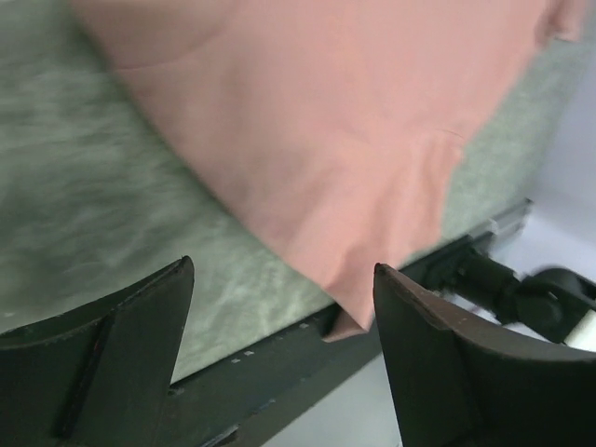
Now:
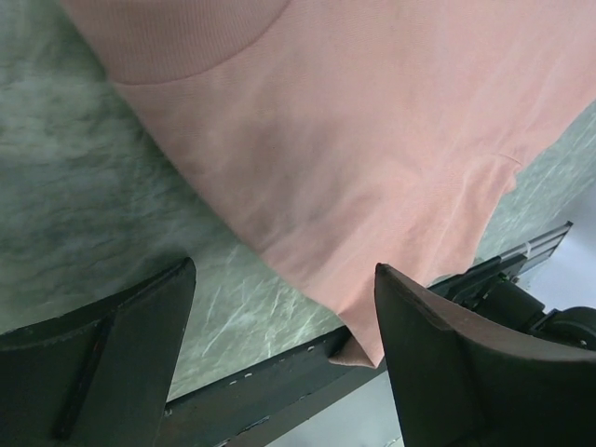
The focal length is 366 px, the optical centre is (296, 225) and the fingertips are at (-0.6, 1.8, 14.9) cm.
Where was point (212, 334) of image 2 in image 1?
[211, 308]
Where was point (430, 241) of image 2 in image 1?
[396, 213]
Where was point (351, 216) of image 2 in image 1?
[320, 190]
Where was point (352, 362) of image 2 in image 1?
[343, 334]
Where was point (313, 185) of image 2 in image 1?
[281, 158]
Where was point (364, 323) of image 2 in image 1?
[348, 292]
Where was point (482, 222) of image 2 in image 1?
[440, 192]
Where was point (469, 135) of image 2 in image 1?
[411, 111]
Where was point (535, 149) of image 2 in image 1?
[472, 124]
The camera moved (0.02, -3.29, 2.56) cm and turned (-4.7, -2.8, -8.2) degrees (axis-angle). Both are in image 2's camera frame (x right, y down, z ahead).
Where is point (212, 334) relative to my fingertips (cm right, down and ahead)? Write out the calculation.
Match in image 1: (211, 308)
Lens distortion: small
Without the rotation = (211, 308) rotated by (4.7, 2.8, 8.2) degrees = (222, 265)
Parallax in y = 265 - 334 = -69 px
Pixels from centre = 265 - 225 = 40 px
Depth = (focal length * move down - pixels from centre * move ahead) / parallax = (366 * (-3.29) - 40 * 2.56) / (-69) = (-1204.14 - 102.4) / (-69) = -1306.54 / (-69) = 18.9 cm
Right of the camera = (x - centre x) * depth / focal length = (212 - 296) * 18.9 / 366 = -4.3 cm
Down from the camera = (y - centre y) * depth / focal length = (334 - 225) * 18.9 / 366 = 5.6 cm
From the fingertips = (right, down, depth) - fingertips = (-4.3, 5.6, 18.9) - (-0.6, 1.8, 14.9) = (-3.7, 3.8, 4.0) cm
Is that point where the fingertips would close? no
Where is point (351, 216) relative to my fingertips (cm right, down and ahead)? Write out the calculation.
Match in image 1: (320, 190)
Lens distortion: small
Without the rotation = (320, 190) rotated by (4.7, 2.8, 8.2) degrees = (345, 164)
Parallax in y = 164 - 216 = -52 px
Pixels from centre = 164 - 225 = -61 px
Depth = (focal length * move down - pixels from centre * move ahead) / parallax = (366 * (-3.29) - (-61) * 2.56) / (-52) = (-1204.14 - (-156.16)) / (-52) = -1047.98 / (-52) = 20.2 cm
Right of the camera = (x - centre x) * depth / focal length = (351 - 296) * 20.2 / 366 = 3.0 cm
Down from the camera = (y - centre y) * depth / focal length = (216 - 225) * 20.2 / 366 = -0.5 cm
From the fingertips = (right, down, depth) - fingertips = (3.0, -0.5, 20.2) - (-0.6, 1.8, 14.9) = (3.6, -2.3, 5.3) cm
Is that point where the fingertips would close? no
